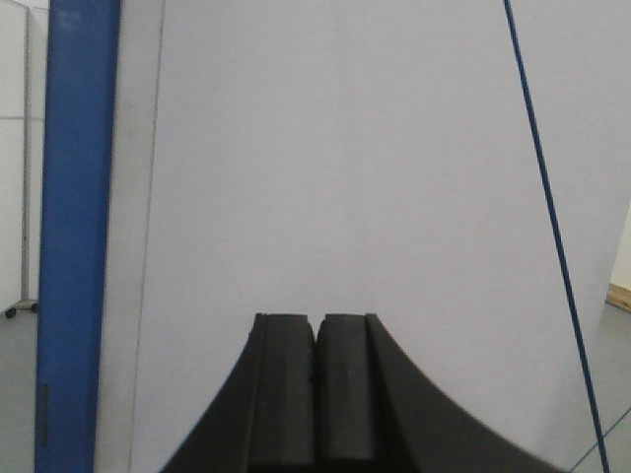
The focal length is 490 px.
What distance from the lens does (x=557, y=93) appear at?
530mm

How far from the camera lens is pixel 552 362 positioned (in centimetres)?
58.5

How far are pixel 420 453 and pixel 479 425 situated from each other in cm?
1.6

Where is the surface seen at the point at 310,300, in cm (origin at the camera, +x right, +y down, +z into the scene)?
(-0.6, 8.1, 49.5)

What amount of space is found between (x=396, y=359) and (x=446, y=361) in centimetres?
49.4

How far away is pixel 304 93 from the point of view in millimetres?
472

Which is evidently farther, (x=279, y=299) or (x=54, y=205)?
(x=279, y=299)

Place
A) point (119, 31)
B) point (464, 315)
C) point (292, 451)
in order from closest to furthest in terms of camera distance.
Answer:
point (292, 451)
point (119, 31)
point (464, 315)

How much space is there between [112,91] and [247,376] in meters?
0.39

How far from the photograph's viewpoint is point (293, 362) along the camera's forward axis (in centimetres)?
9.6

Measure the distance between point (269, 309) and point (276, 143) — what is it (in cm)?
17.0

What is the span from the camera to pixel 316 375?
9.5 cm

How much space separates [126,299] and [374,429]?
1.374 ft

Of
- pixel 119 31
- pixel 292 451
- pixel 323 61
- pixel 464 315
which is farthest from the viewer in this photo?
pixel 464 315

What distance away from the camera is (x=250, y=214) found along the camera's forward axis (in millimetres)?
481

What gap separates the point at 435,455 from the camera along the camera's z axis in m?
0.07

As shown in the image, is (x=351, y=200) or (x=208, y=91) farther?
(x=351, y=200)

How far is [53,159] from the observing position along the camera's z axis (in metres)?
0.42

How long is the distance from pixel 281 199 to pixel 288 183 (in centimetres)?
1.7

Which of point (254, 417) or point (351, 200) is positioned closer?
point (254, 417)

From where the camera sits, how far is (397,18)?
1.542 feet

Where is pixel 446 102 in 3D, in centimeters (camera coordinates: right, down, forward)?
(13.2, -12.0, 49.7)

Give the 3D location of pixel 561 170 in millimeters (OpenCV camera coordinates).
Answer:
(266, -54, 532)
